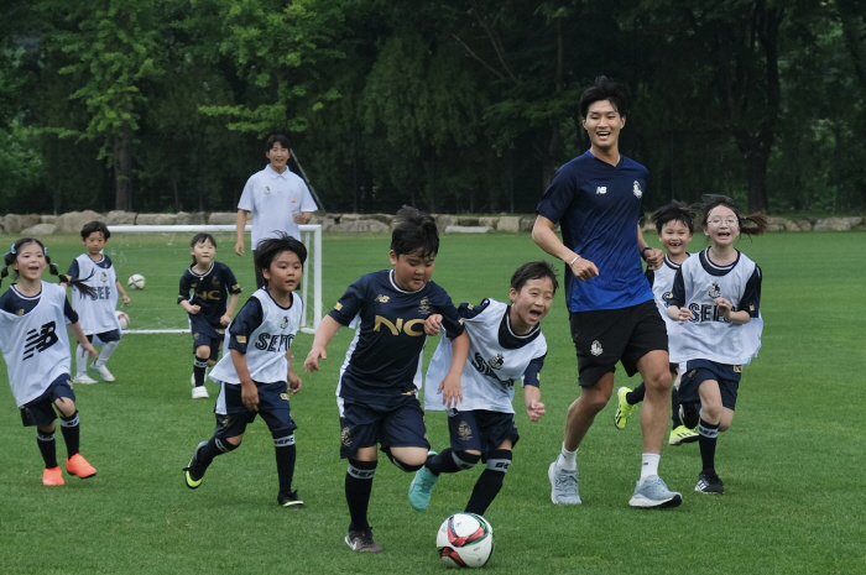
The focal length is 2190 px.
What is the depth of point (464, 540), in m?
8.959
